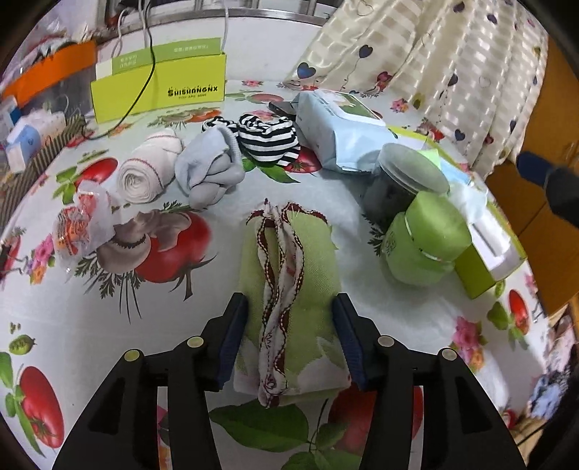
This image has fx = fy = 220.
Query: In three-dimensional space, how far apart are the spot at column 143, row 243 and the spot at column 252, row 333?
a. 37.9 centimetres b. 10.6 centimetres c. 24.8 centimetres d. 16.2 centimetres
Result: b.
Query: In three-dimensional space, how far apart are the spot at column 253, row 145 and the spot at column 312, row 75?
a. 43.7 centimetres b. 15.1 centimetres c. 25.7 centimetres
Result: a.
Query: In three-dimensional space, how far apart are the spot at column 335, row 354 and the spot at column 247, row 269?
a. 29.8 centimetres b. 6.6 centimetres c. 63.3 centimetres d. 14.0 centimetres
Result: b.
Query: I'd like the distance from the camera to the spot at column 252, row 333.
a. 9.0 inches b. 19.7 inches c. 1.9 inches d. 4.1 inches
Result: d.
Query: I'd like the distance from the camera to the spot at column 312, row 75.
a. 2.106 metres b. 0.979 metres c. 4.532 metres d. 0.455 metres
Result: d.
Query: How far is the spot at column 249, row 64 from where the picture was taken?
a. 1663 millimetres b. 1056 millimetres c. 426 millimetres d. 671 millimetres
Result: c.
